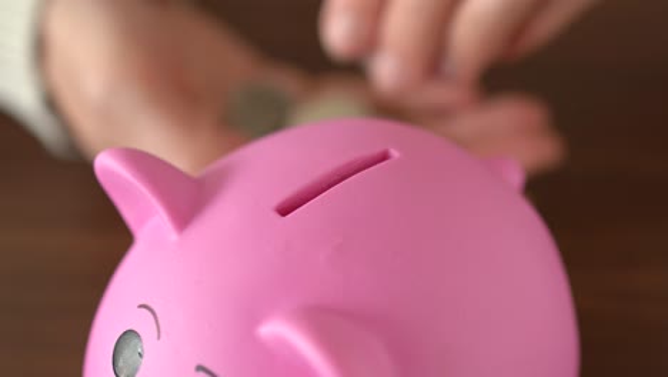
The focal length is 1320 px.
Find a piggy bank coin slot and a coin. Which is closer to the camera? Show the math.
Piggy bank coin slot: pixel (333, 180), depth ≈ 28.8 cm
Coin: pixel (329, 109), depth ≈ 40.9 cm
Comparison: 28.8 < 40.9
Answer: piggy bank coin slot
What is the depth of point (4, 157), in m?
0.43
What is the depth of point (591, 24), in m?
0.47
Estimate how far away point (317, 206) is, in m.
0.28
